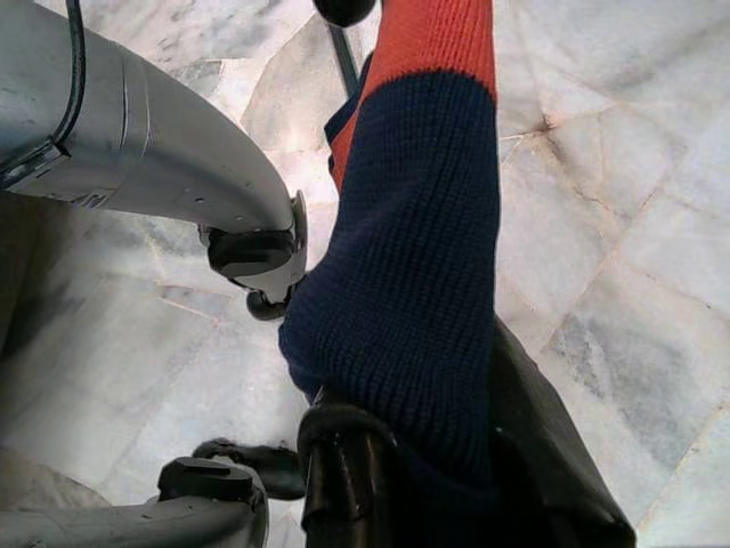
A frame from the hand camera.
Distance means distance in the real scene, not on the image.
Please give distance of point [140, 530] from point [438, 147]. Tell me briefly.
Just about 0.338 metres.
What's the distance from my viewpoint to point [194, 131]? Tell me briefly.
Its depth is about 0.288 metres.
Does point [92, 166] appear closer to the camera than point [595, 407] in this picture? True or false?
true
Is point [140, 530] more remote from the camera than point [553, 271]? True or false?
false
